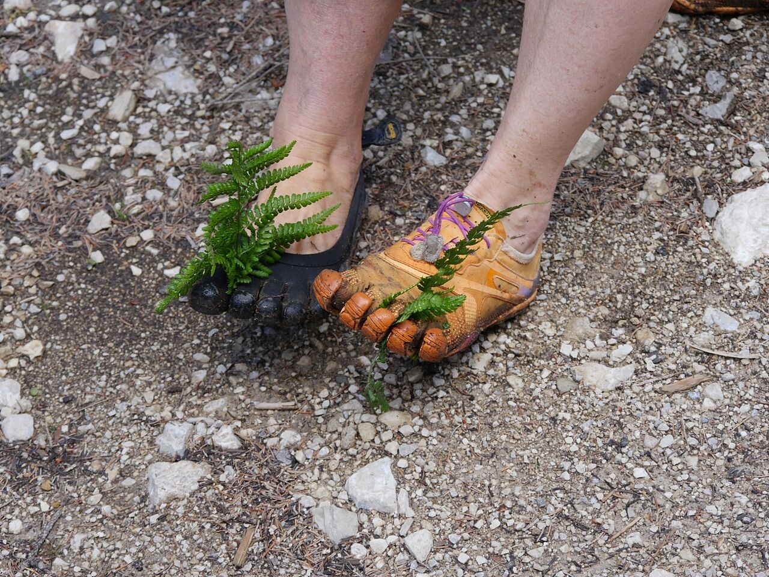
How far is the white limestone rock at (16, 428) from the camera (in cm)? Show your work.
Endpoints: (0, 425), (33, 425)
Actual span ~ 10.0 cm
Apparent span = 33 - 0 = 33 px
Focal length ~ 730 px
Depth = focal length * actual span / apparent span = 730 * 10.0 / 33 = 221.2 cm
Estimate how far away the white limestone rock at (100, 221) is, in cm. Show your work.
Endpoints: (86, 228), (111, 218)
Actual span ~ 9.5 cm
Apparent span = sqrt((111 - 86)**2 + (228 - 218)**2) = 27 px
Depth = focal length * actual span / apparent span = 730 * 9.5 / 27 = 256.9 cm
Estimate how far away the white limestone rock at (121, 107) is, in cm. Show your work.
Endpoints: (131, 90), (114, 121)
Actual span ~ 13.8 cm
Apparent span = sqrt((131 - 114)**2 + (121 - 90)**2) = 35 px
Depth = focal length * actual span / apparent span = 730 * 13.8 / 35 = 287.8 cm
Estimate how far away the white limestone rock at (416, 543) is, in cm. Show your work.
Endpoints: (421, 529), (421, 562)
Actual span ~ 8.6 cm
Apparent span = 562 - 529 = 33 px
Depth = focal length * actual span / apparent span = 730 * 8.6 / 33 = 190.2 cm
